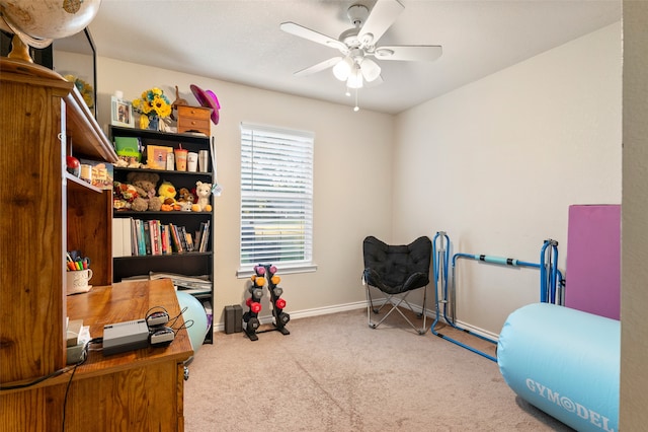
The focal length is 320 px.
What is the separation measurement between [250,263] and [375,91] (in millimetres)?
2252

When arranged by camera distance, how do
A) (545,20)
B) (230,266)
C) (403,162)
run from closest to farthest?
1. (545,20)
2. (230,266)
3. (403,162)

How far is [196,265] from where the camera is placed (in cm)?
307

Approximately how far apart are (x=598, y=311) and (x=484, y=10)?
6.74 feet

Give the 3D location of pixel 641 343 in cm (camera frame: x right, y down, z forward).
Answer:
(40, 16, 40)

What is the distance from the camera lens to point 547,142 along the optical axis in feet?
8.48

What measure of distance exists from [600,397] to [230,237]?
293cm

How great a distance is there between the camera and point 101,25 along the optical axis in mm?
2264

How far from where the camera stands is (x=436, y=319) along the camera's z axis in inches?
128

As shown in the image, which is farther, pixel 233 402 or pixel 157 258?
pixel 157 258

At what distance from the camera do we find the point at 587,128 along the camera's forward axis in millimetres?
2334

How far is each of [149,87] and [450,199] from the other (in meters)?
3.13

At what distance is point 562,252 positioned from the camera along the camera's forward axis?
2.49 m

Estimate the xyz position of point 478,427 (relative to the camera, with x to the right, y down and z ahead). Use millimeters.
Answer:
(855, 1169, 1776)

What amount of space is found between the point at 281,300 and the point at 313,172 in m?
1.46

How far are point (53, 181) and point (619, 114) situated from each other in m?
3.10

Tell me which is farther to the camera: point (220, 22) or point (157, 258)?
point (157, 258)

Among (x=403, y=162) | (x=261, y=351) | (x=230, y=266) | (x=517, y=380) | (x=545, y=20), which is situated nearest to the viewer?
(x=517, y=380)

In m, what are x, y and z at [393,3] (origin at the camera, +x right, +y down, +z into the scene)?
(0.34, -1.05, 1.59)

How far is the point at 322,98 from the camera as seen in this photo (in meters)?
3.66

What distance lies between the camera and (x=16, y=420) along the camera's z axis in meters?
0.76

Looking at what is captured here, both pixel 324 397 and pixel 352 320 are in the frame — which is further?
pixel 352 320

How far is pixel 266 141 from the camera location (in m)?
3.45
